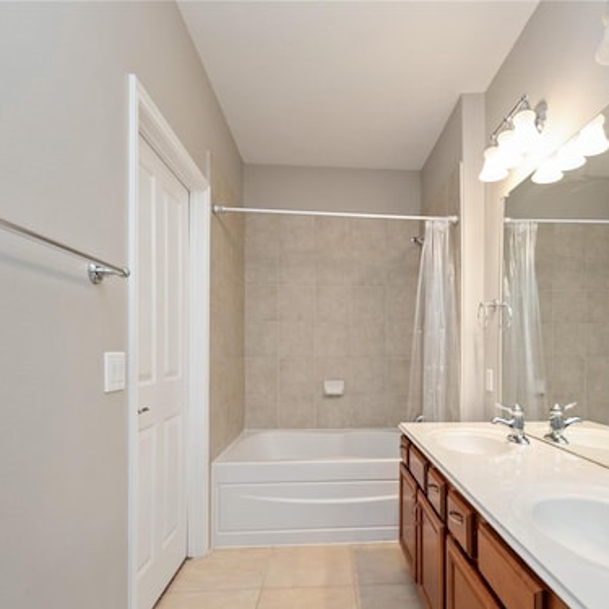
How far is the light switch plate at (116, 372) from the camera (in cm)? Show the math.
Edge pixels: (114, 351), (115, 392)
Actual span ~ 12.9 cm
Span in the image = sqrt((115 - 114)**2 + (392 - 351)**2) = 41 px
Focal length ~ 420 px
Distance from the camera = focal length * actual span / span in the image = 420 * 12.9 / 41 = 132.1 cm
